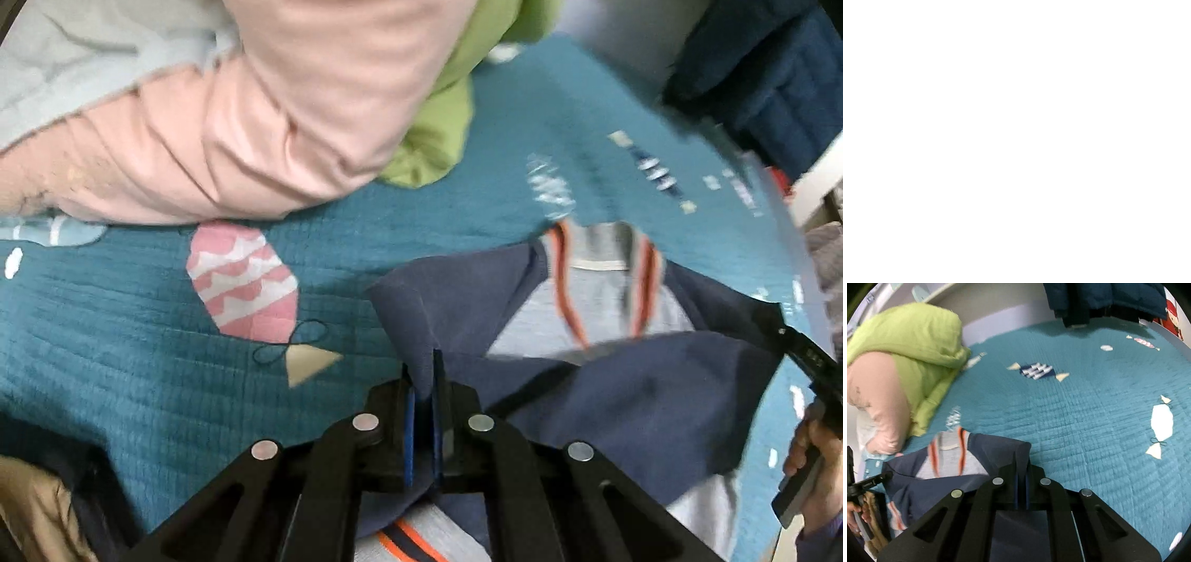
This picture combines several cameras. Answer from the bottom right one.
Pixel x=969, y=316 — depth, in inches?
19.1 inches.
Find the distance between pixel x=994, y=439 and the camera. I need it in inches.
8.0 inches.
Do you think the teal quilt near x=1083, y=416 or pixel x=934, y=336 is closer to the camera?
The teal quilt near x=1083, y=416.
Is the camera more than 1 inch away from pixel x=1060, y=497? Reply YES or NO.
YES.
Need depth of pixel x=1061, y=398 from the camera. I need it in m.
0.243 meters.
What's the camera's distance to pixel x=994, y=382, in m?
0.341 meters.
